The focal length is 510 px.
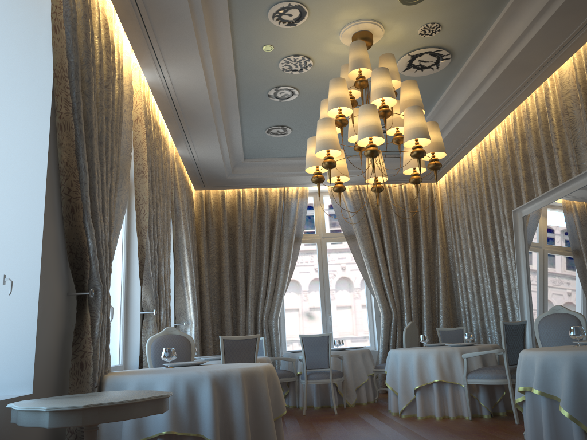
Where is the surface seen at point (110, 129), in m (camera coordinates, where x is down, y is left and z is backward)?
(-0.80, 1.62, -4.49)

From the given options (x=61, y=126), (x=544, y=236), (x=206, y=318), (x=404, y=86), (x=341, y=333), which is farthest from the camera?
(x=341, y=333)

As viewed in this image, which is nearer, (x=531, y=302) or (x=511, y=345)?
(x=511, y=345)

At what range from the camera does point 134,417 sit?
2.51 metres

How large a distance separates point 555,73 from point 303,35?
3.32 meters

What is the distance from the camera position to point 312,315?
16509 mm

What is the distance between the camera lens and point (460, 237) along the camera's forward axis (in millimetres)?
9539

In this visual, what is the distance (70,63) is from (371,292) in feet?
24.6

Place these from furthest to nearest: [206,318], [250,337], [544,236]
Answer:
[206,318] → [544,236] → [250,337]

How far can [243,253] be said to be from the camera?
9923mm

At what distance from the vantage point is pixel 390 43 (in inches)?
233

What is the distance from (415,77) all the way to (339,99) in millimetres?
2150

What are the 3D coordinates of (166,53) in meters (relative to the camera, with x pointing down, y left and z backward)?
(-1.77, 1.35, -5.42)

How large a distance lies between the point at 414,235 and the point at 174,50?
6623mm

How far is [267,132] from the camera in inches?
321

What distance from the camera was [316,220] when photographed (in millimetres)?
10645

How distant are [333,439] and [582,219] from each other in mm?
3608

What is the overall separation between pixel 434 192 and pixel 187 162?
200 inches

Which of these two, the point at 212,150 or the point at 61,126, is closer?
the point at 61,126

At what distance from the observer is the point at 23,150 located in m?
3.58

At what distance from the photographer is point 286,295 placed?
16.6 metres

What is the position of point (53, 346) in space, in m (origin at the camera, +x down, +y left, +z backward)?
(0.89, 1.67, -3.55)

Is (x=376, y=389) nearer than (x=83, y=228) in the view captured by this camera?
No
